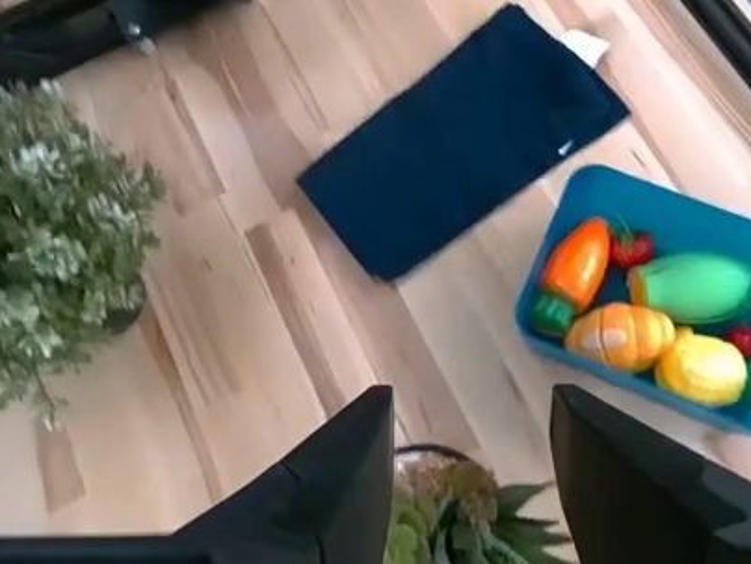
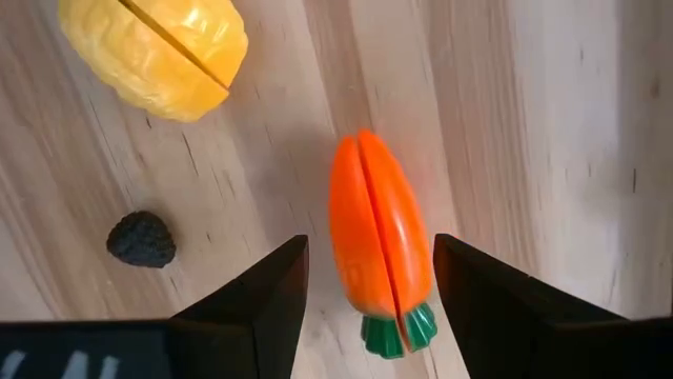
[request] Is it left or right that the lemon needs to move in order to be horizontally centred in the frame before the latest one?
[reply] left
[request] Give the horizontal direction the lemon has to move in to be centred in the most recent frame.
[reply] right
